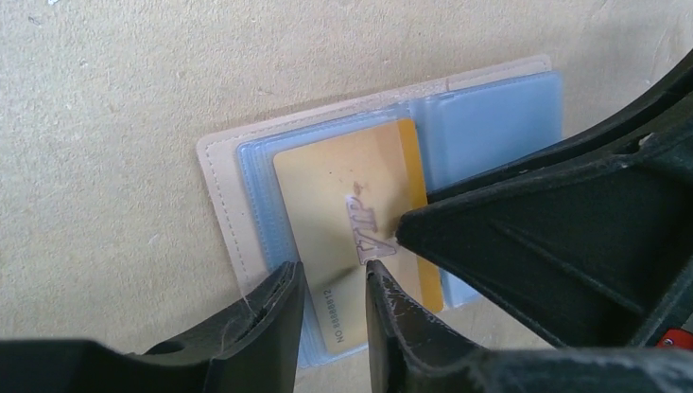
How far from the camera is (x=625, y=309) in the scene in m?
0.113

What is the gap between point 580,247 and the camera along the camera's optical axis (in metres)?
0.119

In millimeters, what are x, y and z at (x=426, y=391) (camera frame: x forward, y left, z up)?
(45, -9, -22)

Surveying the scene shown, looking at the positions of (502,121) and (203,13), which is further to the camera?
(502,121)

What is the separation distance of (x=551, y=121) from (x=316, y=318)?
131mm

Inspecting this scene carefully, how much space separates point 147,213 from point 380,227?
8.4 centimetres

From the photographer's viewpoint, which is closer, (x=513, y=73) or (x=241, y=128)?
(x=241, y=128)

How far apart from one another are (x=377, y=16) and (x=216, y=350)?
134 mm

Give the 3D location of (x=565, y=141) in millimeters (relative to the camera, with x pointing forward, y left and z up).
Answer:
(143, -78, 20)

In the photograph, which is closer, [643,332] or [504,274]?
[643,332]

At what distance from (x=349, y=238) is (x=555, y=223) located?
73 millimetres

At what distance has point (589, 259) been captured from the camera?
11.8 centimetres

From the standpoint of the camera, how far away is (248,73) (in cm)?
14.3

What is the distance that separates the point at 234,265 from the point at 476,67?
0.429 ft

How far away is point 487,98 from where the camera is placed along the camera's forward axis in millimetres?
166

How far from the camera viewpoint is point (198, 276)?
0.486 ft

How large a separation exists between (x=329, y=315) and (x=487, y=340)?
96 millimetres

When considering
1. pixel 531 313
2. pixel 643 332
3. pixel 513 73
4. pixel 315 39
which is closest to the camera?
pixel 643 332

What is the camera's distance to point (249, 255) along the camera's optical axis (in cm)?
15.4

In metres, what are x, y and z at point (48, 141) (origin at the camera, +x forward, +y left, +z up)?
(0.125, 0.091, 0.017)

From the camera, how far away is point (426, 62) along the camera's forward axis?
0.168 metres

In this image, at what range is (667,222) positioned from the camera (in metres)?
0.106

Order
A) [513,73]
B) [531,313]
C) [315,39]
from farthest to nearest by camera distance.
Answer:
1. [513,73]
2. [315,39]
3. [531,313]
